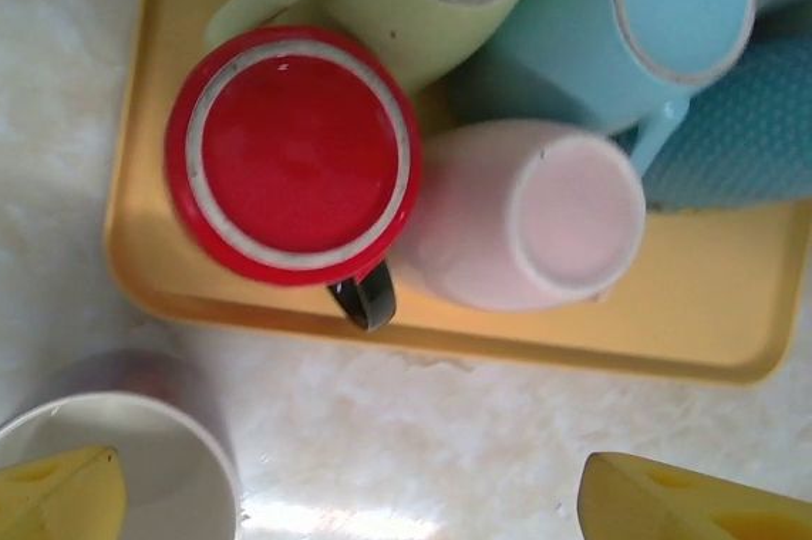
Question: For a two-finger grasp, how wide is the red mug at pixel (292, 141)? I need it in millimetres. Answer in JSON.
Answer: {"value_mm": 79}

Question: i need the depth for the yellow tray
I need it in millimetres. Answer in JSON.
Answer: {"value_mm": 324}

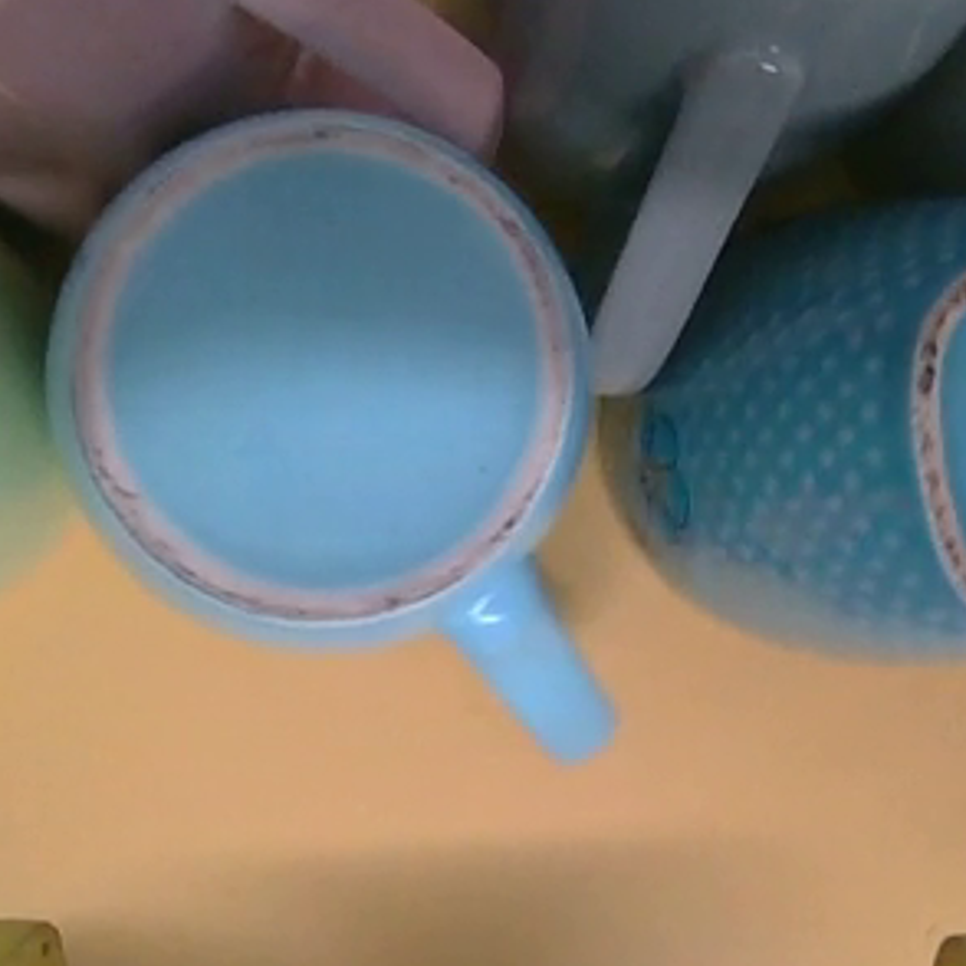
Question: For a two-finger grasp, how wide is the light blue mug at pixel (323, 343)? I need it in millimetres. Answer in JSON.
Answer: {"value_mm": 61}

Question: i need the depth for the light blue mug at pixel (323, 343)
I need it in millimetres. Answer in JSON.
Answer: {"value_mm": 147}

